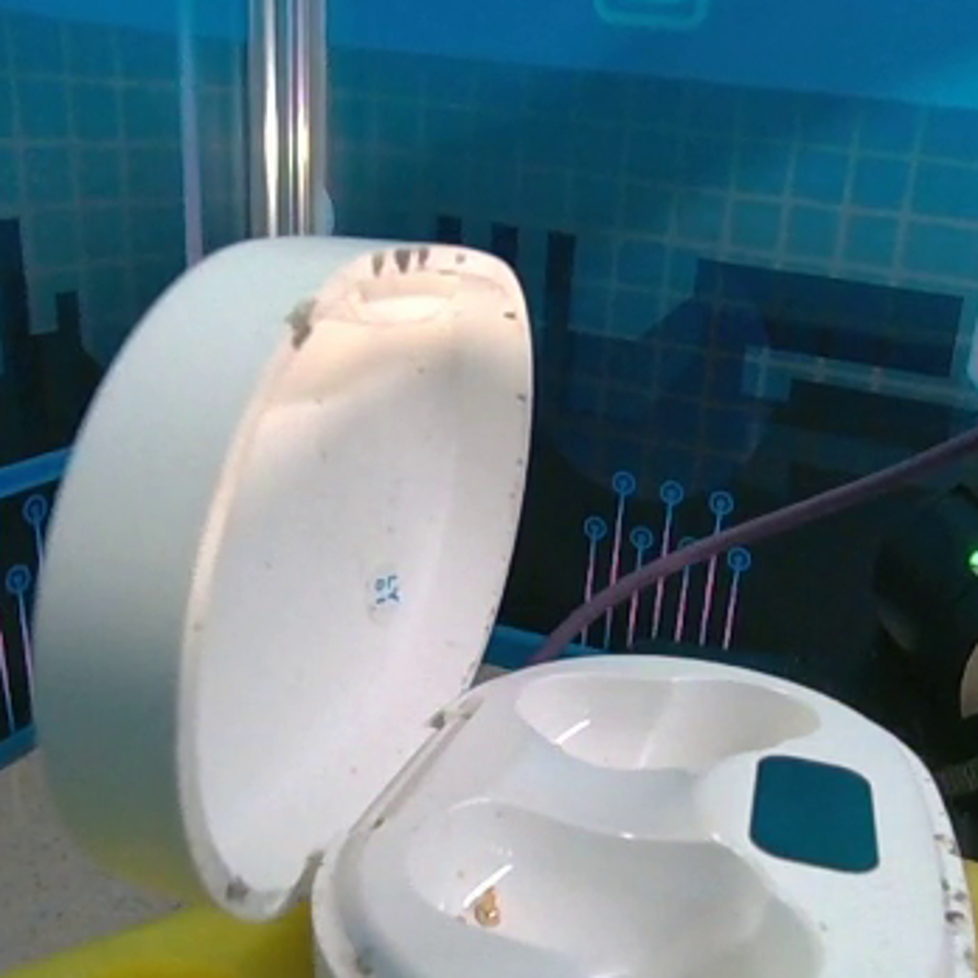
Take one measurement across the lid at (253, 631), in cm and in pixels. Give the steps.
Real size ≈ 3.8 cm
Edge pixels: (177, 893), (367, 243)
Apparent size = √((367 − 177)² + (893 − 243)²) = 677 px
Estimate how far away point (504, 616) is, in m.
0.86
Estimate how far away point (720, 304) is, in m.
0.73
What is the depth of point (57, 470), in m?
0.67
